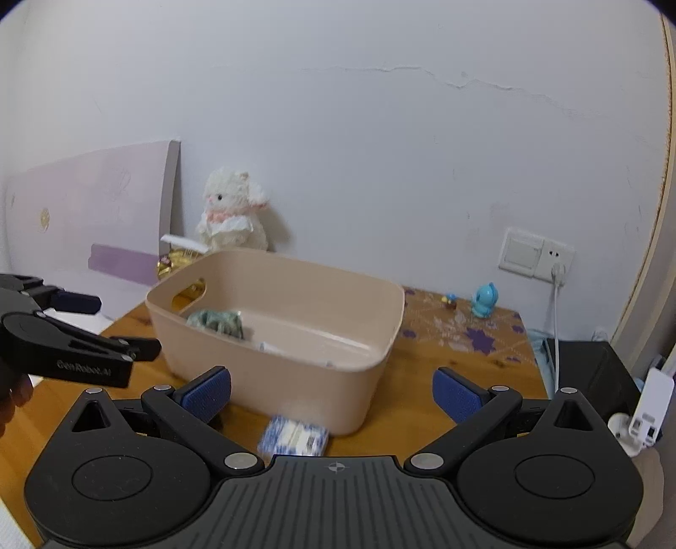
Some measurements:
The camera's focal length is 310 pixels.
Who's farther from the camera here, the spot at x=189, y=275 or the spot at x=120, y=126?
spot at x=120, y=126
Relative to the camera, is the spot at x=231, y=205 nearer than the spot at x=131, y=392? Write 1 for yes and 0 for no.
0
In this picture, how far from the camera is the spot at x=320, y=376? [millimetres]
273
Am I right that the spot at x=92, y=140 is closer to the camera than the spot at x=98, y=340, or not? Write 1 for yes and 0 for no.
0
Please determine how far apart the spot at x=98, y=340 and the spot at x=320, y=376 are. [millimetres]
185
